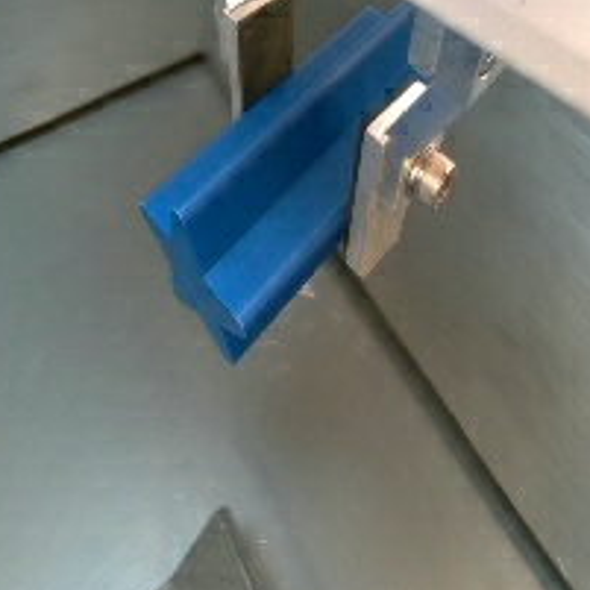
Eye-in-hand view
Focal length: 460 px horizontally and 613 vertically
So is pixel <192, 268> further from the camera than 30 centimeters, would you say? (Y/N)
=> N
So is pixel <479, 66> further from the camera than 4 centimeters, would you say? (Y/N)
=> Y
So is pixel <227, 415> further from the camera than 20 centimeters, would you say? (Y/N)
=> Y
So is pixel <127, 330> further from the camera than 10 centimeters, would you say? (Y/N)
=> Y
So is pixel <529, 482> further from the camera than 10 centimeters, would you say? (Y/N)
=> Y
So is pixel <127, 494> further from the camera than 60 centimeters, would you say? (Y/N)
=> N
